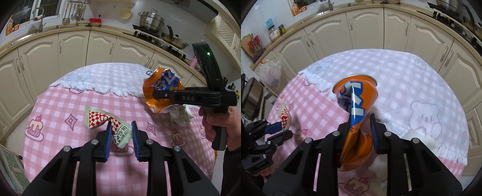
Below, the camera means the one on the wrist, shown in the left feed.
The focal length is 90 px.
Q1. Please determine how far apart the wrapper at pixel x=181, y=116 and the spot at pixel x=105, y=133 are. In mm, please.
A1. About 212 millimeters.

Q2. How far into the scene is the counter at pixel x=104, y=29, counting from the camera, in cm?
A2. About 77.3 centimeters.

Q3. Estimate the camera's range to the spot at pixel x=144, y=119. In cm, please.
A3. About 19.5 centimeters.

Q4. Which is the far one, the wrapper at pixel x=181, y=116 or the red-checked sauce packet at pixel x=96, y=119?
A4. The wrapper.

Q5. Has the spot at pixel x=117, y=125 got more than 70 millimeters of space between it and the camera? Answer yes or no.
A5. Yes.

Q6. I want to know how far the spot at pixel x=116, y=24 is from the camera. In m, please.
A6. About 1.142 meters.

